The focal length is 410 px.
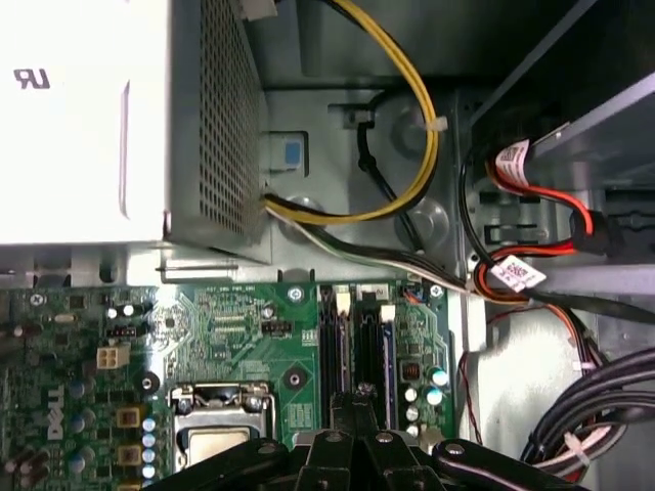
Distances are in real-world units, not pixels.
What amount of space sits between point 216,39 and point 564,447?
0.188m

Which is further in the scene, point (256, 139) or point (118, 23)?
point (256, 139)

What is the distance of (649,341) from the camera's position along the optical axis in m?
0.161

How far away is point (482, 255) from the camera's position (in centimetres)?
15.3

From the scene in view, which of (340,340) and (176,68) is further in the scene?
(340,340)

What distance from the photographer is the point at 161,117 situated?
7.0 centimetres

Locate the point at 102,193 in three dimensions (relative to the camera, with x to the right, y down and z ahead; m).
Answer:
(-0.038, -0.010, 0.069)

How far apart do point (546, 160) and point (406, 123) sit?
87 millimetres

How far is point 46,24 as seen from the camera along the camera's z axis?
0.232ft

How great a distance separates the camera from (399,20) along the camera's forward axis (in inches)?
6.44

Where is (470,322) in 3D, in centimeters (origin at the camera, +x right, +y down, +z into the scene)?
(7.6, 3.8, 21.4)

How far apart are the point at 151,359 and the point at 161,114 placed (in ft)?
0.551

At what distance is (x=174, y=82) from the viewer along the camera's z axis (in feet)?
0.241

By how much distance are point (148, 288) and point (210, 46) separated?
14.3cm

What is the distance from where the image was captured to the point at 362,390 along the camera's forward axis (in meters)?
0.199

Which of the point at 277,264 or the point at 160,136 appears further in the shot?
the point at 277,264

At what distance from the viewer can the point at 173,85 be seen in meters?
0.073

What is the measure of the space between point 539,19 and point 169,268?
20.2 centimetres

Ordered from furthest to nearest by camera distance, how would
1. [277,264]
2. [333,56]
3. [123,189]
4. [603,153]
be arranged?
[277,264], [333,56], [603,153], [123,189]

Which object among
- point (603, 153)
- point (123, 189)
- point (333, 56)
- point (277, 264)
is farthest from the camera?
point (277, 264)

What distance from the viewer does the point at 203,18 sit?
0.310 ft

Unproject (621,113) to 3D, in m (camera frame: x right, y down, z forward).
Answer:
(0.084, -0.039, 0.114)
